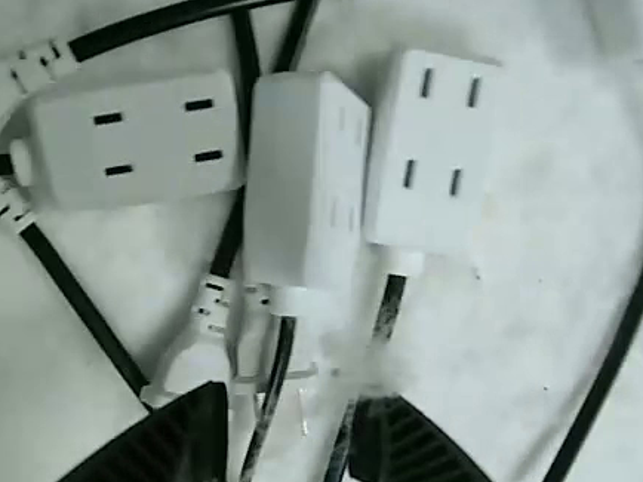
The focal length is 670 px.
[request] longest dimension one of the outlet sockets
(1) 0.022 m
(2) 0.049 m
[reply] 2
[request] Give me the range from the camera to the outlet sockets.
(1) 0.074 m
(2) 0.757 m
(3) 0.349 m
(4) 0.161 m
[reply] 4
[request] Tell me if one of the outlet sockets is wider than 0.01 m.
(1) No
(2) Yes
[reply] 2
